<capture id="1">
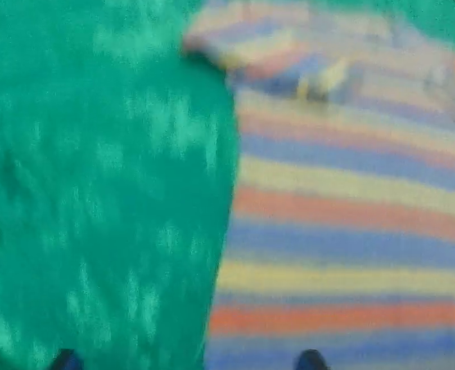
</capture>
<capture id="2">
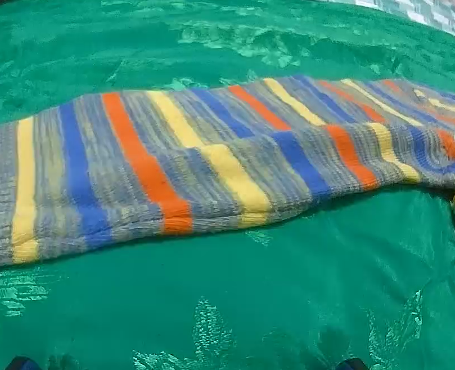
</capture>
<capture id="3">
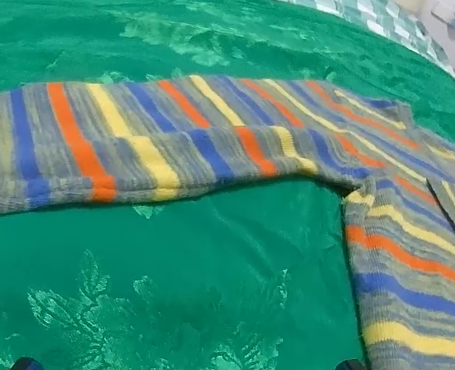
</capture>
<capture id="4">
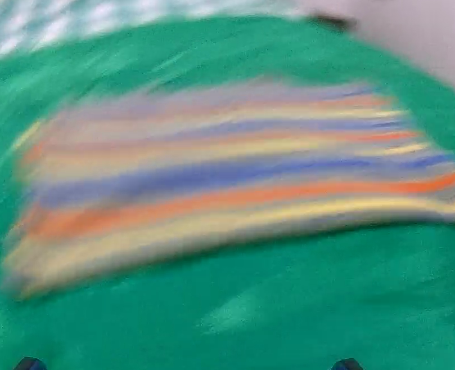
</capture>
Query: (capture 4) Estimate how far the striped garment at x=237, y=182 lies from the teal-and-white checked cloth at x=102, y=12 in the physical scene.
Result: 43.3 inches
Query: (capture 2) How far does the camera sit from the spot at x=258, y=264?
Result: 4.3 inches
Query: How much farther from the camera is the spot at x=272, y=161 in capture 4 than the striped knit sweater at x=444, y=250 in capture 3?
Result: 2.9 inches
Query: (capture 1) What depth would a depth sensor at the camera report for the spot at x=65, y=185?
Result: 9.5 inches
